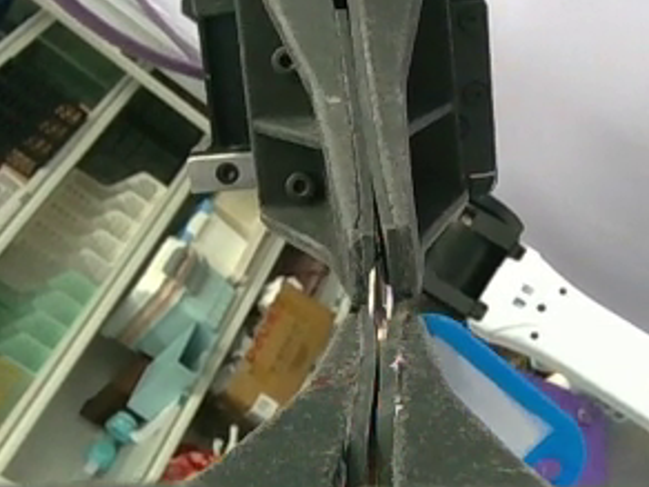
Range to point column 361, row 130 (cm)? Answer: about 16.0 centimetres
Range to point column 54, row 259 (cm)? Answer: about 245.4 centimetres
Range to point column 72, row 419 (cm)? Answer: about 249.3 centimetres
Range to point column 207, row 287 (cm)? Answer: about 250.5 centimetres
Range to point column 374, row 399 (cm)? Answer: about 10.5 centimetres
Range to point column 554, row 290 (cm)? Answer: about 55.0 centimetres
